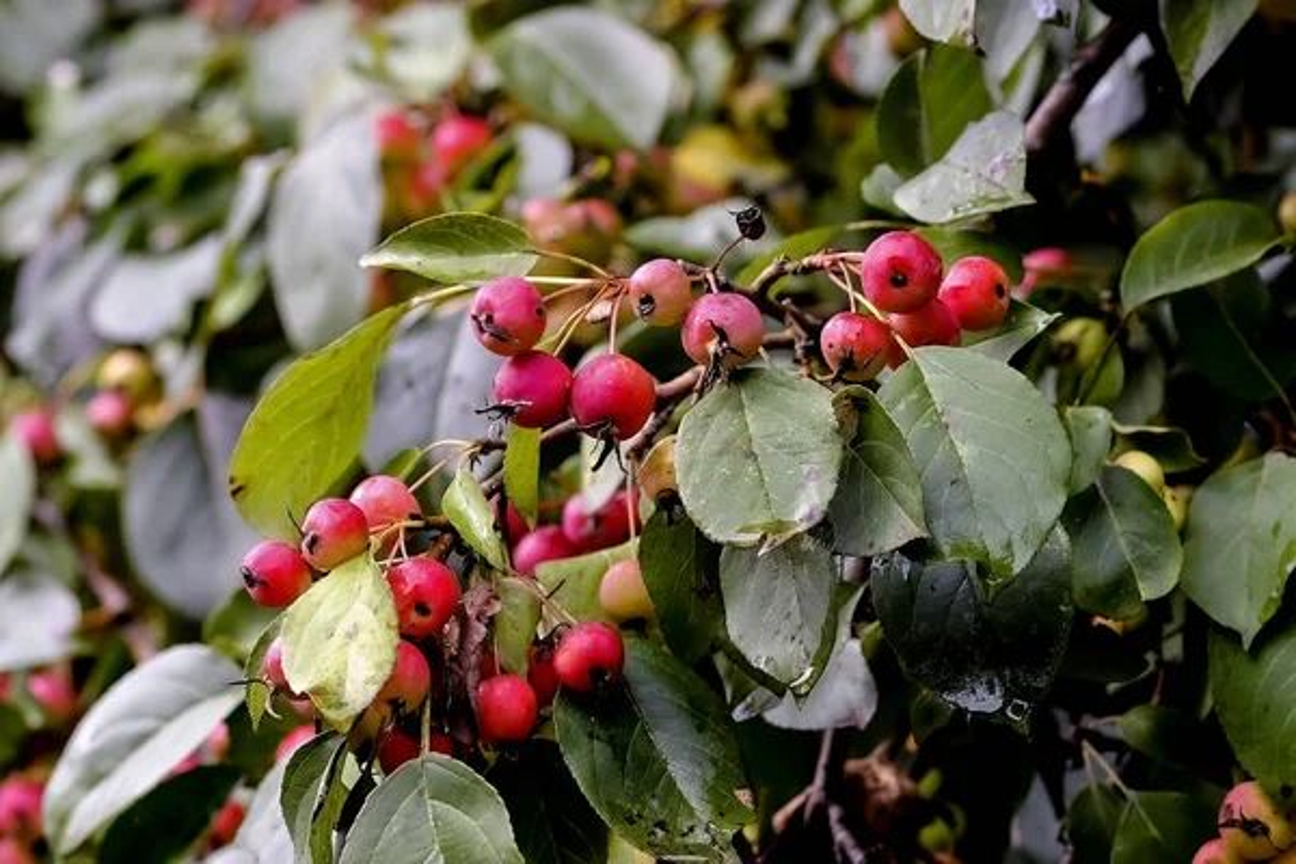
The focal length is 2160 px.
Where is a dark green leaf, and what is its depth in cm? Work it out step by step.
Location: (759, 456)
Edge pixels: (716, 538), (802, 379)
Size in the image = sqrt((802 - 716)^2 + (538 - 379)^2) = 181 px
True size: about 3.3 cm
Depth = focal length * true size / size in the image = 2160 * 3.3 / 181 = 39.4 cm
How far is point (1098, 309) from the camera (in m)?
0.53
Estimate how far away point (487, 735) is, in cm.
41.5
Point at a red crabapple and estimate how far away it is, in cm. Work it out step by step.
Location: (612, 396)
Edge pixels: (573, 381), (651, 411)
Size in the image = sqrt((651 - 573)^2 + (411 - 381)^2) = 84 px
True size: about 1.6 cm
Depth = focal length * true size / size in the image = 2160 * 1.6 / 84 = 41.1 cm
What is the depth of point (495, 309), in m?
0.42
